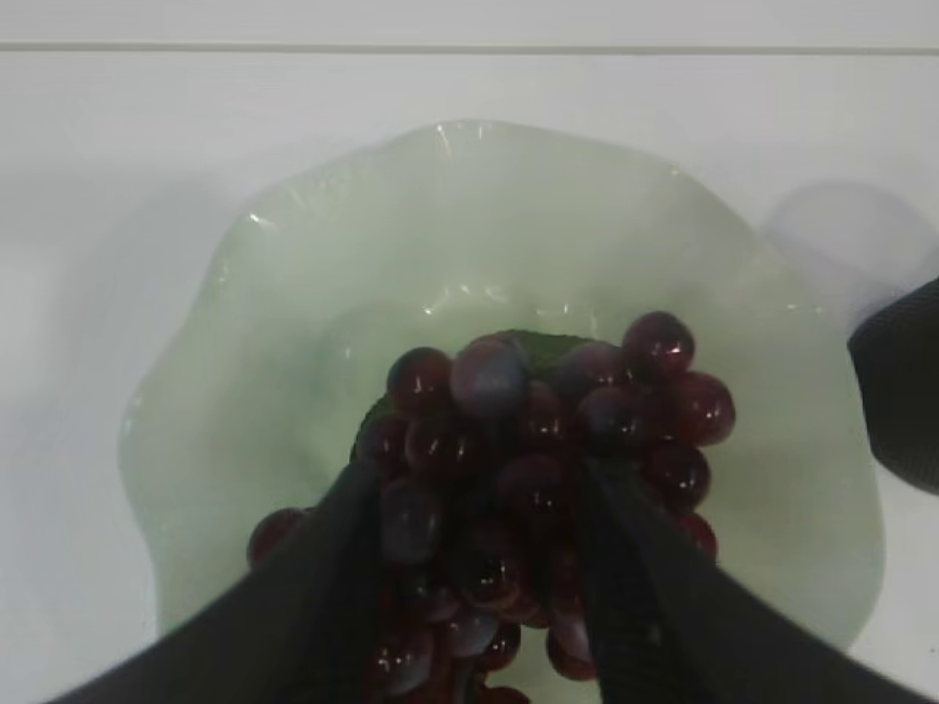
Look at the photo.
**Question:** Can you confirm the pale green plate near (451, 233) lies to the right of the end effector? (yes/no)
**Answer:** no

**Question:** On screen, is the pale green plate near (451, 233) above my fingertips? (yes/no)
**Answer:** Yes.

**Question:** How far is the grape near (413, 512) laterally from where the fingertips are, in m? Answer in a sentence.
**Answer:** Laterally, the grape near (413, 512) lies away from the gripper tips by 0.015 m to the left.

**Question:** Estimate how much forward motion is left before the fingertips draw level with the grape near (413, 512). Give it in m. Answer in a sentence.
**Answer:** To be level with the grape near (413, 512), the gripper must still advance 0.032 m.

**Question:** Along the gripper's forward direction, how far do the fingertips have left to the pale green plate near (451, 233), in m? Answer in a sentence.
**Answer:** The gripper's remaining advance to be level with the pale green plate near (451, 233) is 0.156 m.

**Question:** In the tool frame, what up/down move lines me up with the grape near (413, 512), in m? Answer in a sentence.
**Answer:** The up/down move of the end effector in its own frame that lines it up with the grape near (413, 512) is 0.022 m down.

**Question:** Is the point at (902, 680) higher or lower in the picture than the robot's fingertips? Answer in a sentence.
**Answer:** The point at (902, 680) is lower in the picture.

